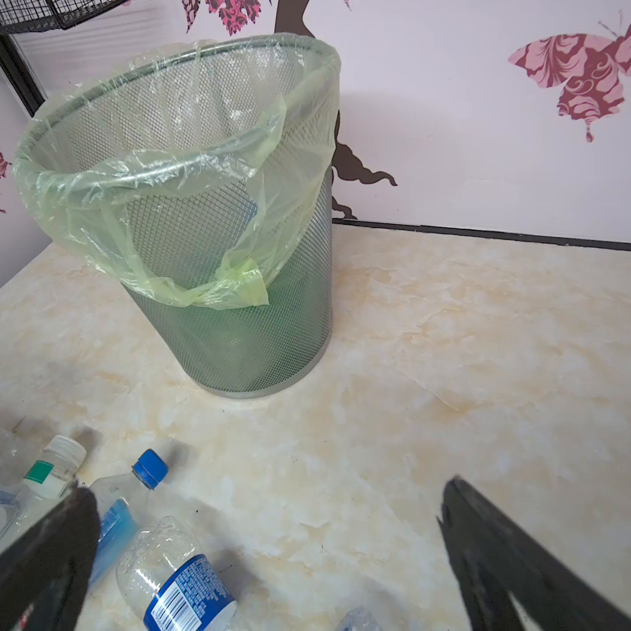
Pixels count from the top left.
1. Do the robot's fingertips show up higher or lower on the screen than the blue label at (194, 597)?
higher
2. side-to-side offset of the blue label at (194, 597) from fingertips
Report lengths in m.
left by 0.052
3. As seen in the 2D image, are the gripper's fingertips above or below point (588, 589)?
above
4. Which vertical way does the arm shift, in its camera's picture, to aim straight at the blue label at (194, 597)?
down
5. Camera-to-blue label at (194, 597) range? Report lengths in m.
0.255
